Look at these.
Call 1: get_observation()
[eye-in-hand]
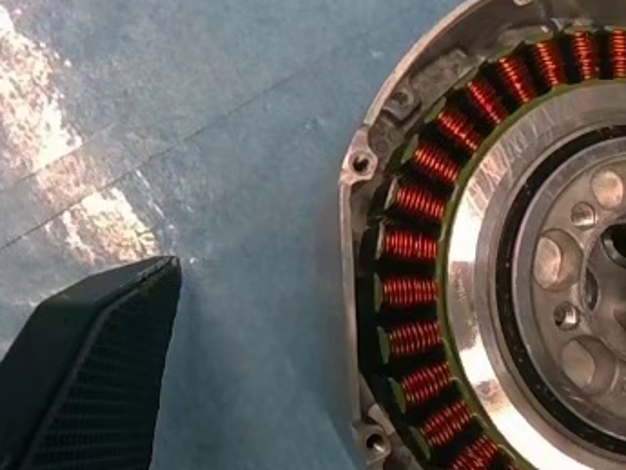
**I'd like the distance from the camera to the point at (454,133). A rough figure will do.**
10 centimetres

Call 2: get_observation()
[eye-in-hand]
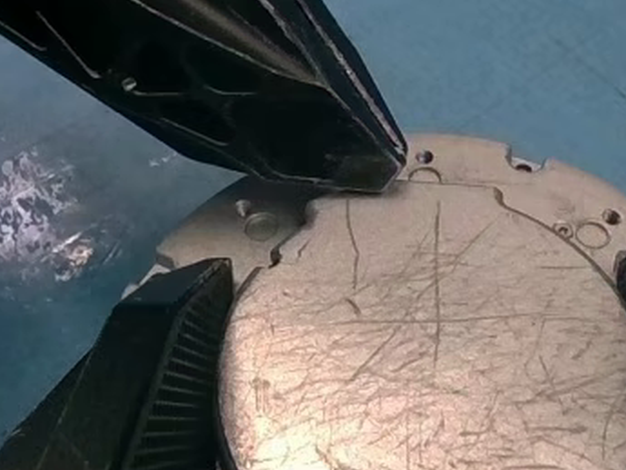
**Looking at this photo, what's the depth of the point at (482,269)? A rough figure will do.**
10 centimetres

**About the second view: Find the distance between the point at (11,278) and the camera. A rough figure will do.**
17 centimetres

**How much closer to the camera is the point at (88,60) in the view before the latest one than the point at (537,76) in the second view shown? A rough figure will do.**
8 centimetres

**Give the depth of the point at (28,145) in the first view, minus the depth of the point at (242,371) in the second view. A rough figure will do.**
2 centimetres

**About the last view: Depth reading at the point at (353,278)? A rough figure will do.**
10 centimetres

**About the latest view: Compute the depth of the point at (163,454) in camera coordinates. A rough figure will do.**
7 centimetres

